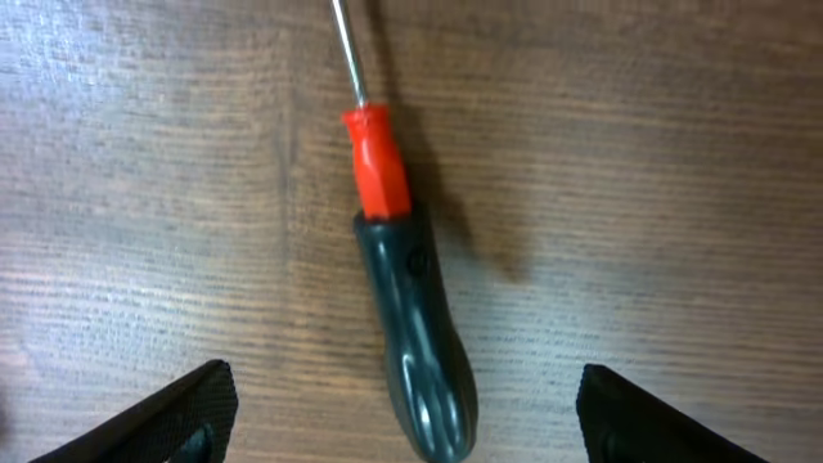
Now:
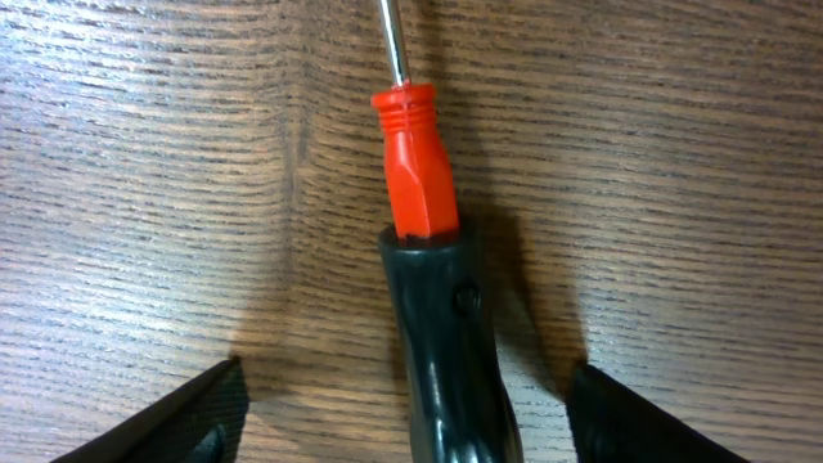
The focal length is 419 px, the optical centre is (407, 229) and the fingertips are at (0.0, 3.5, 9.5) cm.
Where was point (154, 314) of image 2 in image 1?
[181, 288]
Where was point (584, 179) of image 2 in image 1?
[510, 170]
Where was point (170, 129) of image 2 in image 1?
[191, 142]
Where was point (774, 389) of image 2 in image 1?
[679, 331]
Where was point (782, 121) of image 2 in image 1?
[658, 121]
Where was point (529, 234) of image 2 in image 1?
[472, 214]
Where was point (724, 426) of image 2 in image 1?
[639, 364]
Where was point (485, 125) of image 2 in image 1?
[432, 132]
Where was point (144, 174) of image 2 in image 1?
[172, 177]
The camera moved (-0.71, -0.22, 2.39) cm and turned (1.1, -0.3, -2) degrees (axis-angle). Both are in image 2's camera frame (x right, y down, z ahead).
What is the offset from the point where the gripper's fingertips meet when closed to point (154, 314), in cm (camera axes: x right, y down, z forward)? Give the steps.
Match in image 1: (181, 288)
Lens distortion: small
With the camera's turn undone = (181, 288) rotated by (-1.1, 0.3, 2) degrees = (181, 288)
Shift in x = 181 − 154 = 27 px
Pixels from centre = 181 − 407 = -226 px
Depth = (focal length × move right − pixels from centre × move ahead) / shift = (419 × (-0.71) − (-226) × 2.39) / 27 = (-297.49 − (-540.14)) / 27 = 242.65 / 27 = 9.0 cm
Right of the camera = (x − centre x) × depth / focal length = (154 − 407) × 9.0 / 419 = -5.4 cm
Down from the camera = (y − centre y) × depth / focal length = (314 − 229) × 9.0 / 419 = 1.8 cm
From the fingertips = (right, down, depth) − fingertips = (-5.4, 1.8, 9.0) − (0.0, 3.5, 9.5) = (-5.4, -1.7, -0.5) cm
Between the fingers? no
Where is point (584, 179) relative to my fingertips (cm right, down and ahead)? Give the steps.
Match in image 1: (510, 170)
Lens distortion: small
With the camera's turn undone = (510, 170) rotated by (-1.1, 0.3, 2) degrees = (514, 182)
Shift in x = 514 − 584 = -70 px
Pixels from centre = 514 − 407 = 107 px
Depth = (focal length × move right − pixels from centre × move ahead) / shift = (419 × (-0.71) − 107 × 2.39) / (-70) = (-297.49 − 255.73) / (-70) = -553.22 / (-70) = 7.9 cm
Right of the camera = (x − centre x) × depth / focal length = (584 − 407) × 7.9 / 419 = 3.3 cm
Down from the camera = (y − centre y) × depth / focal length = (179 − 229) × 7.9 / 419 = -0.9 cm
From the fingertips = (right, down, depth) − fingertips = (3.3, -0.9, 7.9) − (0.0, 3.5, 9.5) = (3.3, -4.4, -1.6) cm
Between the fingers? no
